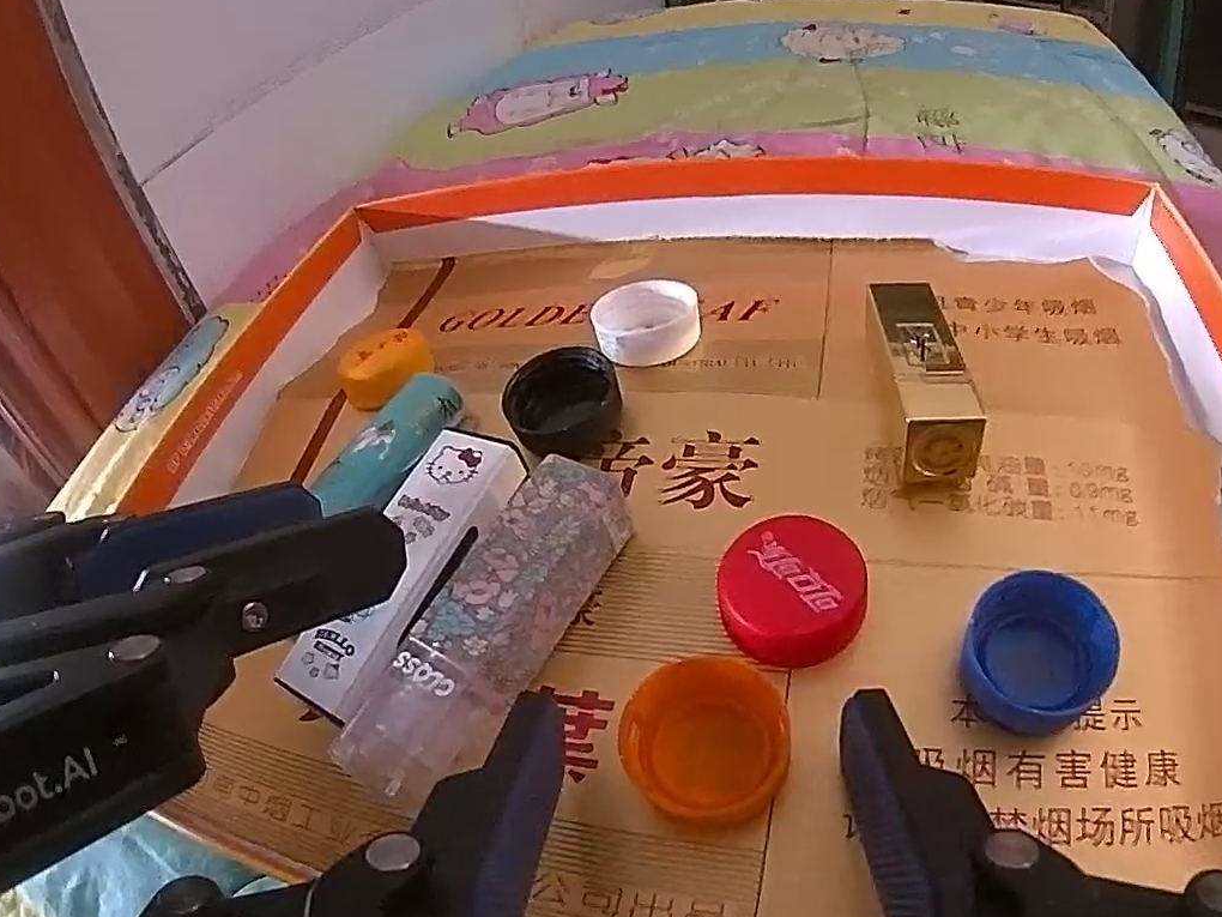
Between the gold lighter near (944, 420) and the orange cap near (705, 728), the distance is 79 millimetres.
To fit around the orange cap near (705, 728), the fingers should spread 30 millimetres.
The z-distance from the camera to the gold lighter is 147 millimetres.
